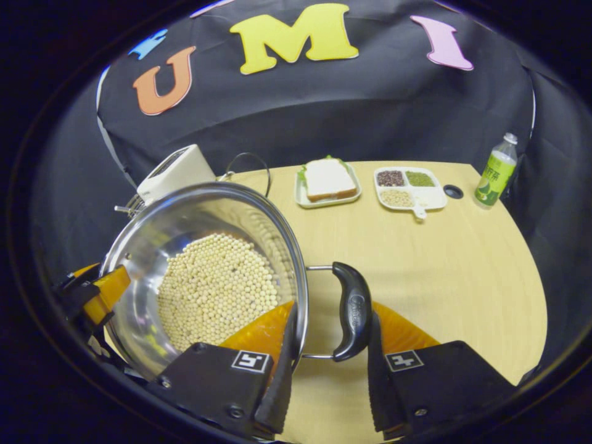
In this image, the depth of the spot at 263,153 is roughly 64.5 cm.
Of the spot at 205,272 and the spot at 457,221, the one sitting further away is the spot at 457,221.
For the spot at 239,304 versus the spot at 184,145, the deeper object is the spot at 184,145.
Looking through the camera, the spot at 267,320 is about 10.9 cm away.
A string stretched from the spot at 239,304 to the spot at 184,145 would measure 69.7 cm.
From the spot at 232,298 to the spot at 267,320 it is 10.1 cm.
